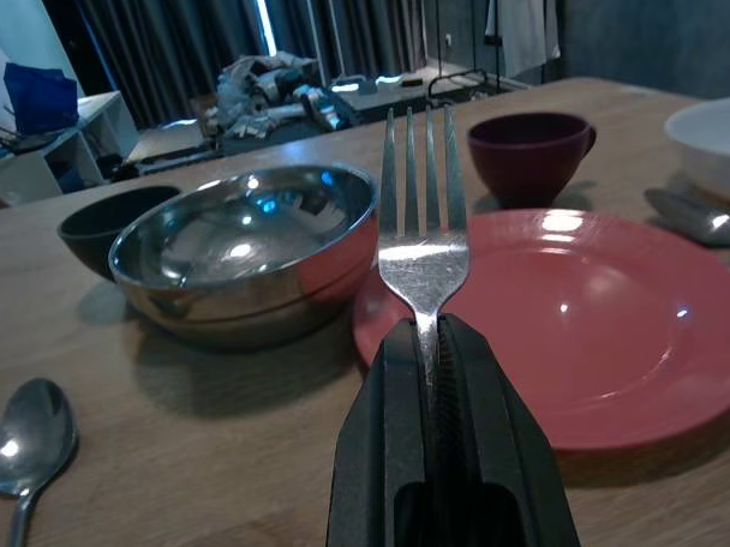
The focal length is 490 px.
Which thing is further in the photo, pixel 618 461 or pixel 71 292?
pixel 71 292

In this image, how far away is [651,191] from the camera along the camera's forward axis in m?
0.346

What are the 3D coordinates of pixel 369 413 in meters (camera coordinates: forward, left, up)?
(0.077, -0.001, -0.022)

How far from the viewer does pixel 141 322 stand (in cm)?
33.3

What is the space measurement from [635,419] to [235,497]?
0.167 meters

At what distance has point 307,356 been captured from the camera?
273 millimetres

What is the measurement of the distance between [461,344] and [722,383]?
170 millimetres

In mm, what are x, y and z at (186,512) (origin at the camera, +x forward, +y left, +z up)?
(203, 74, -99)

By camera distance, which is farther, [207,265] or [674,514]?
[207,265]

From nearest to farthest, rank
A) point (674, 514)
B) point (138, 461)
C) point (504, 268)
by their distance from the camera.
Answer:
point (674, 514)
point (138, 461)
point (504, 268)

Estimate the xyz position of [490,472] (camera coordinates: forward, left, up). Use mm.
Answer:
(66, -17, -27)

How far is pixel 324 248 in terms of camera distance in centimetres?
24.6

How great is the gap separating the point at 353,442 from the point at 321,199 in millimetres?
281

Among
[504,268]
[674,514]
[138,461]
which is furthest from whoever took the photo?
[504,268]

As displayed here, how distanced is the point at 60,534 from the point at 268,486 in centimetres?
8.6

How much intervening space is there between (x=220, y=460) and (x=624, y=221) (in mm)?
280

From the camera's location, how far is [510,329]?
0.258m

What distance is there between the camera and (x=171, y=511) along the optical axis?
0.204 metres

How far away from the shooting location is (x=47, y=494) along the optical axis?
0.221 metres

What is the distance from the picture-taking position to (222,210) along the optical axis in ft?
1.141

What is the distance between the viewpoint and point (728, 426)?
193 millimetres

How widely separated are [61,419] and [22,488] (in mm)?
36

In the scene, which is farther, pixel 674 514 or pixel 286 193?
pixel 286 193
